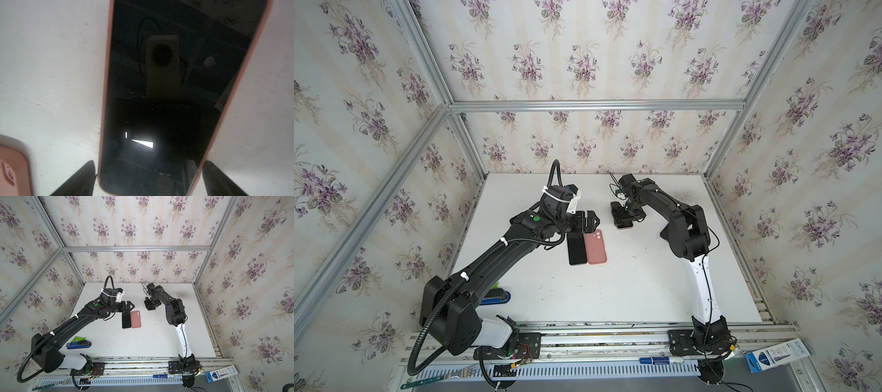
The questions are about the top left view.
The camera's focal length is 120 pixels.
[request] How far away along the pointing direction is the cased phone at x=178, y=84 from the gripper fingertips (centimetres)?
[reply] I'd say 1.2 cm.
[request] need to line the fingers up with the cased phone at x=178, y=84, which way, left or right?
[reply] right
